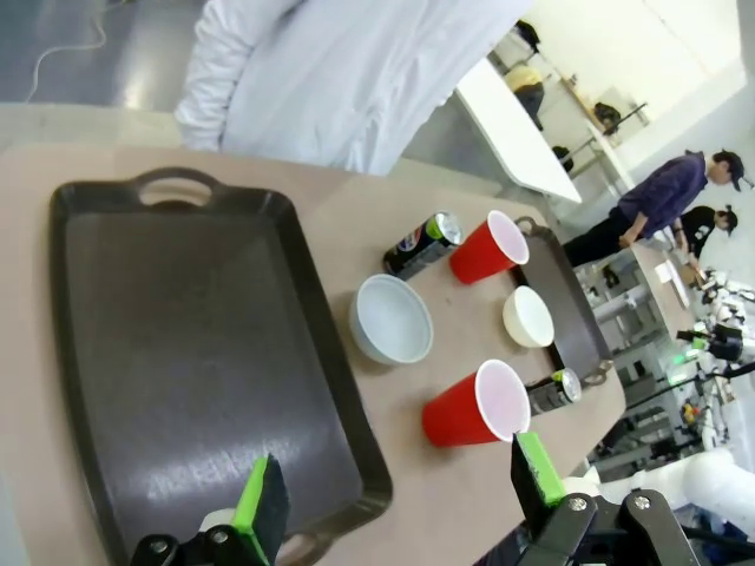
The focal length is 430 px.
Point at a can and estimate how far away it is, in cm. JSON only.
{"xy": [437, 236], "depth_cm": 52.7}
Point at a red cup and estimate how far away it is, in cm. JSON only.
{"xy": [493, 248], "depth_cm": 64.2}
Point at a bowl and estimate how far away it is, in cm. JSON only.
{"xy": [389, 317], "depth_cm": 54.6}
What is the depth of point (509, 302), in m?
0.713
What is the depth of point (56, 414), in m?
0.266
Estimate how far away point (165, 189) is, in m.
0.426
